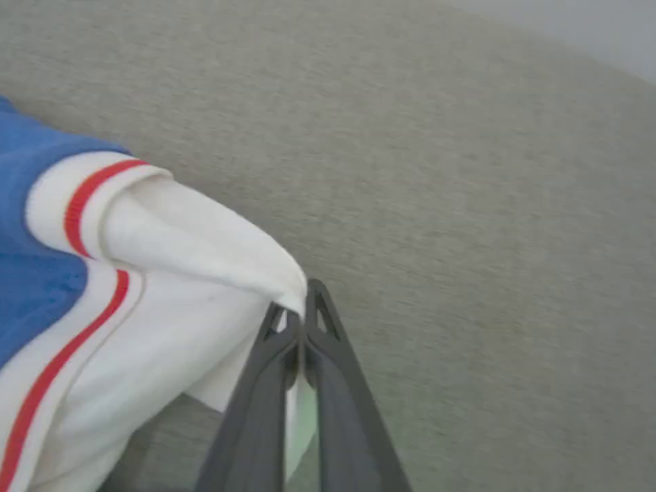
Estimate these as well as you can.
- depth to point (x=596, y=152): 21 cm.
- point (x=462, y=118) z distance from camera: 19 cm.
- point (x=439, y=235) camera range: 16 cm.
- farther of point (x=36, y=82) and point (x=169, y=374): Point (x=36, y=82).
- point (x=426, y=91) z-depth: 19 cm.
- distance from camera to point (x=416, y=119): 18 cm.
